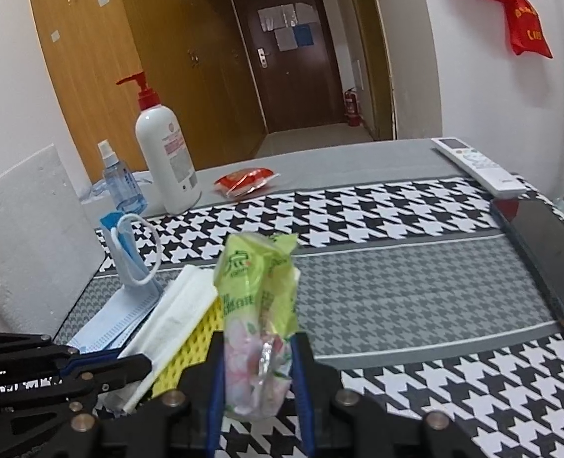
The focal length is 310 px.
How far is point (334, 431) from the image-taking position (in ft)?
0.22

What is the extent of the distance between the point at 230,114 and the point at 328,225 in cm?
241.2

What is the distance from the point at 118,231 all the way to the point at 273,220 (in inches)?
6.70

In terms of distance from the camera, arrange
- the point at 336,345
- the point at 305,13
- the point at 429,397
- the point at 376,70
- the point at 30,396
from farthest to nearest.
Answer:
1. the point at 305,13
2. the point at 376,70
3. the point at 336,345
4. the point at 429,397
5. the point at 30,396

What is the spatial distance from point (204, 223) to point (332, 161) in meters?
0.21

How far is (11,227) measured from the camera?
7.64 inches

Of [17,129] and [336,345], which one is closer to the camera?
[336,345]

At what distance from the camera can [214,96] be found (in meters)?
2.13

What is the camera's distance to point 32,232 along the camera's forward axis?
22.1cm

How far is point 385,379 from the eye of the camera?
5.85 inches

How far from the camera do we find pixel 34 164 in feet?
0.75

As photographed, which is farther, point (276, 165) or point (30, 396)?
point (276, 165)

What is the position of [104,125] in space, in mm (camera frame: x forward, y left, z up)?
(1354, 924, 579)

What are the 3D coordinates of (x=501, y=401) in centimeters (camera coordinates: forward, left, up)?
(11.4, -12.4, -8.9)

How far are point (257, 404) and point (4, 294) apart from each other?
0.24 meters

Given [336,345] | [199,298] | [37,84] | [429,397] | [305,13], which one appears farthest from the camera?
[305,13]

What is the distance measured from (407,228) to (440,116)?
3.709ft

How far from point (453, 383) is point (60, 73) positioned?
1.91 meters

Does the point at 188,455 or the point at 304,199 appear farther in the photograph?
the point at 304,199

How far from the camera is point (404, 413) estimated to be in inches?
5.04

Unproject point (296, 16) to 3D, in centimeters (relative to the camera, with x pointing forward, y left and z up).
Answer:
(300.2, -22.4, 257.7)

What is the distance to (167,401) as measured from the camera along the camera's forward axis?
69mm

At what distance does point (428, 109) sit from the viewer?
1242 millimetres
